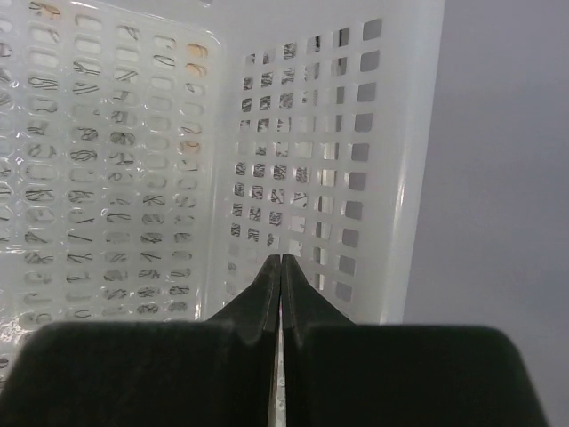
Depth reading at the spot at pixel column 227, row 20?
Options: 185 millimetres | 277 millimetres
185 millimetres
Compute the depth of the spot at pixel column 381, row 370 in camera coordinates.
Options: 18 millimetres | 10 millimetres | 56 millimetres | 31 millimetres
31 millimetres
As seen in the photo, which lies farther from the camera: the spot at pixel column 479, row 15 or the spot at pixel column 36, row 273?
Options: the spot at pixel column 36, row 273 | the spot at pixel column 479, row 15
the spot at pixel column 479, row 15
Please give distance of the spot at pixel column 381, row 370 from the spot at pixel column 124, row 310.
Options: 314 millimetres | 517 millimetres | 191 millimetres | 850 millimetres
191 millimetres
